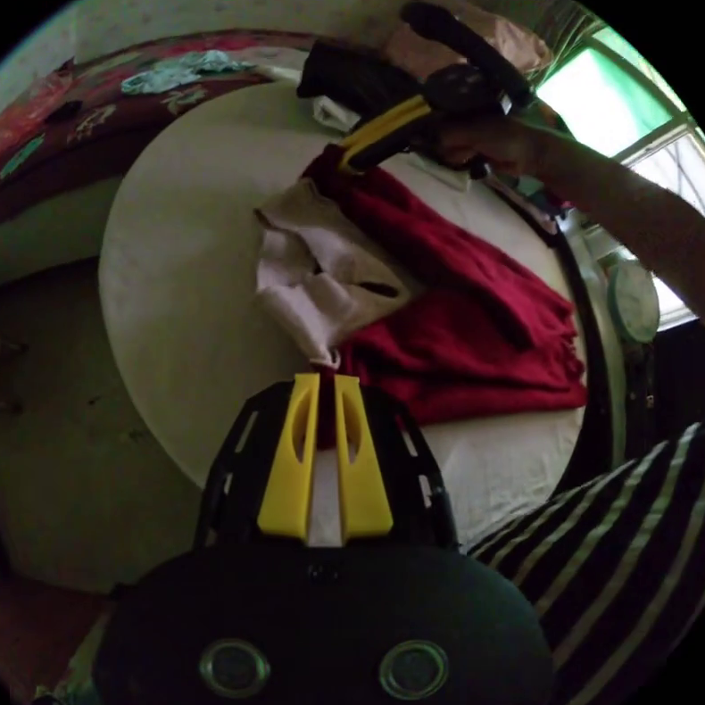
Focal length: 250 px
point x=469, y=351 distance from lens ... 25.5 cm
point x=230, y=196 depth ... 23.3 cm
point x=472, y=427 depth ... 27.8 cm
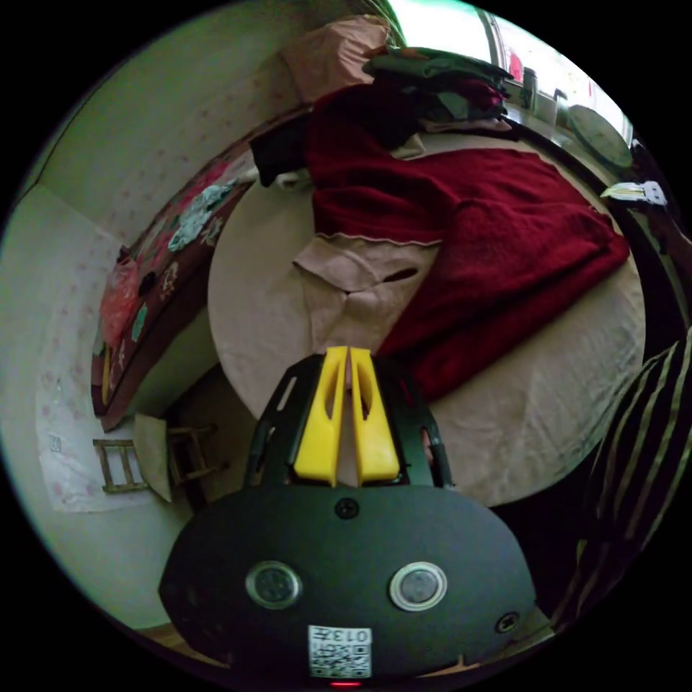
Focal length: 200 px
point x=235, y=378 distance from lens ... 27.4 cm
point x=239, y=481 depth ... 103.7 cm
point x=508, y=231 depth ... 16.8 cm
